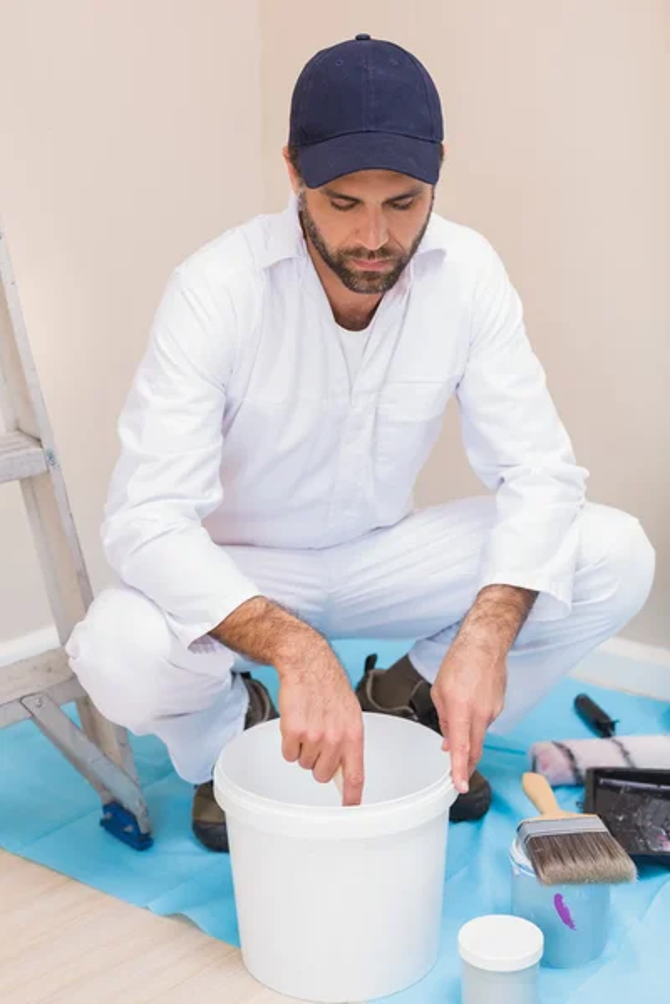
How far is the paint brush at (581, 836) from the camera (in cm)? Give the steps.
Opposite edges: (526, 772), (613, 884)
Actual span across the view ≈ 15.5 cm
Span in pixels = √((613 − 526)² + (884 − 772)²) = 142 px
Focal length ≈ 1250 px
Distance = focal length × actual span ÷ span in pixels = 1250 × 15.5 ÷ 142 = 136.4 cm
